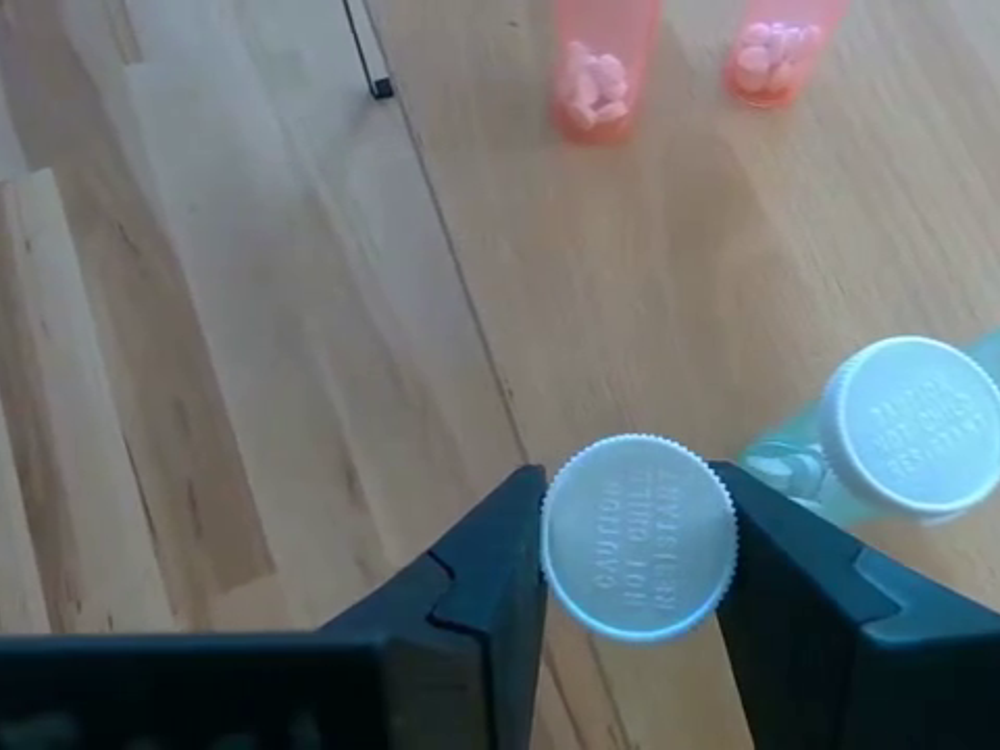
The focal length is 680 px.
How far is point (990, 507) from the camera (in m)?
0.156
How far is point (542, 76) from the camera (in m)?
0.184
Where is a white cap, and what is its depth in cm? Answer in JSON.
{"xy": [640, 542], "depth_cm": 8.9}
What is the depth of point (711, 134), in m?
0.182
